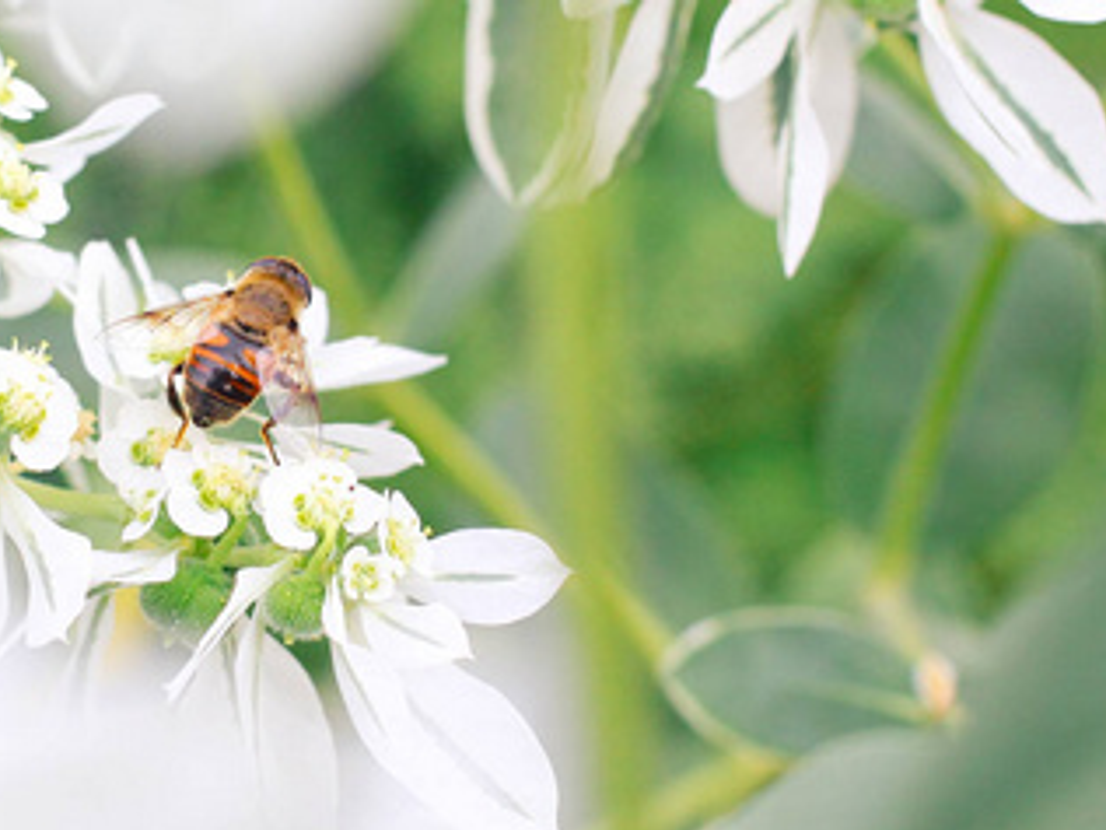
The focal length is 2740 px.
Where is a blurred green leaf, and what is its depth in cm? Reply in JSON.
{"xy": [999, 390], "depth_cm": 31.5}
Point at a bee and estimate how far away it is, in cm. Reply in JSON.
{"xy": [236, 351], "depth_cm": 21.0}
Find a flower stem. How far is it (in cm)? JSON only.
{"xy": [936, 425], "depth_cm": 28.8}
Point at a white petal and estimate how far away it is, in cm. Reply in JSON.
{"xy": [285, 744], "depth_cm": 19.0}
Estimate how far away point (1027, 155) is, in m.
0.20
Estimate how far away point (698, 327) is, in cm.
40.4
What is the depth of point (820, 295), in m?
0.41
